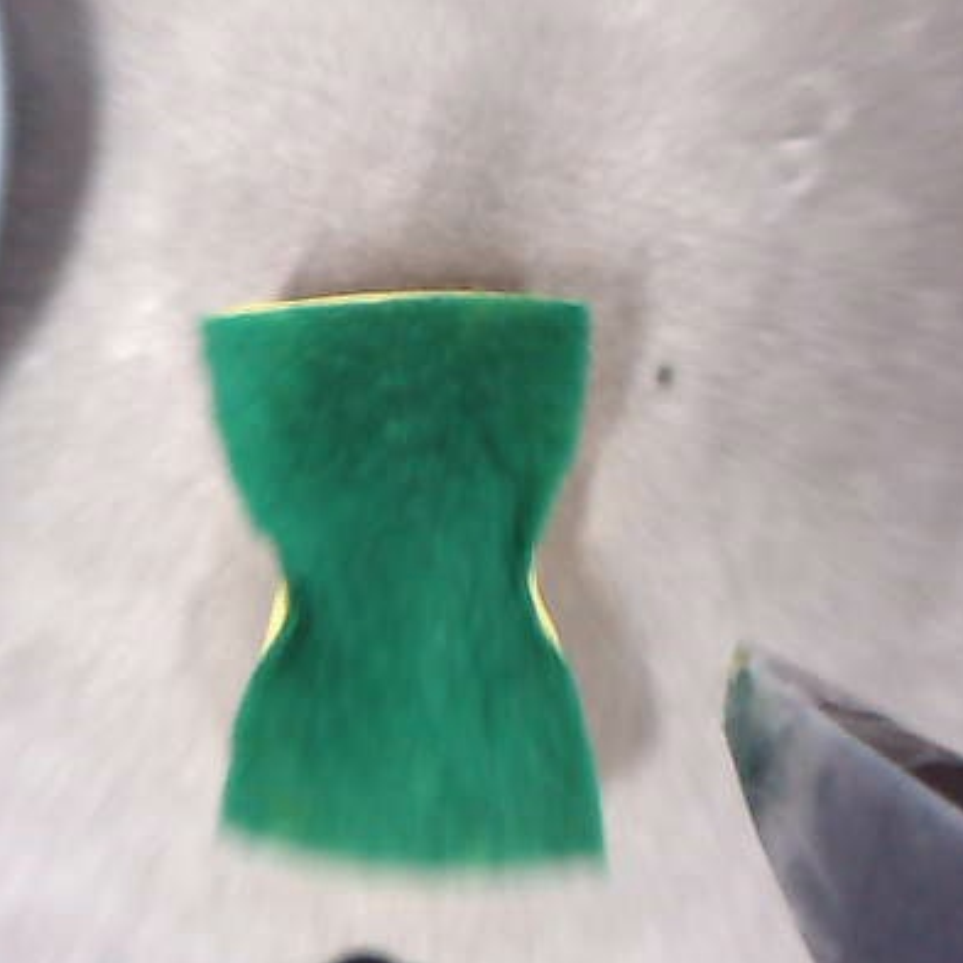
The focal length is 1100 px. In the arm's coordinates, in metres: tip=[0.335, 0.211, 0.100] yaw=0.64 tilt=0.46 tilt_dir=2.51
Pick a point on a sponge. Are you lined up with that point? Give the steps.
Sponge: pixel (407, 574)
Spot straight below the gripper: (395, 629)
Offset right in the image ~ 0.003 m
Offset up in the image ~ 0.010 m
Image right, in the arm's axes = (cos(yaw), sin(yaw)) = (cos(0.64), sin(0.64)) = (0.802, 0.597)
Image up, in the arm's axes = (-sin(yaw), cos(yaw)) = (-0.597, 0.802)
Move = offset right * image right + offset up * image up = 0.003 * (0.802, 0.597) + 0.010 * (-0.597, 0.802) = (-0.004, 0.010) m
New position = tip + move = (0.335, 0.211) + (-0.004, 0.010) = (0.331, 0.221) m
Length of the move = sqrt((-0.004)**2 + 0.010**2) = 0.011 m
Lined up (within 0.02 m)? 0.011 < 0.02, so yes
